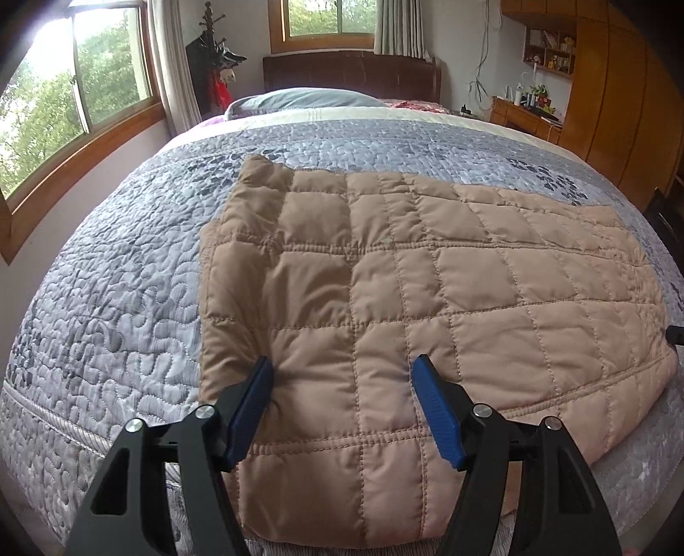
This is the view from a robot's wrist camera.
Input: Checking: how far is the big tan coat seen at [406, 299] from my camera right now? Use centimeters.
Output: 13.8
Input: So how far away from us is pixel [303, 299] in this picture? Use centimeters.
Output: 13.7
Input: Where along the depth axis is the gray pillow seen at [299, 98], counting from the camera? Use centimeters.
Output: 83.4
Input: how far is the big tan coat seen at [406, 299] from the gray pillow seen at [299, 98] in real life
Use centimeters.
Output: 106.2
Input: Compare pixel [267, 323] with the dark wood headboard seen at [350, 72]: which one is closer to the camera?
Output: pixel [267, 323]
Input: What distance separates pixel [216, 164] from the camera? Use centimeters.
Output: 37.4
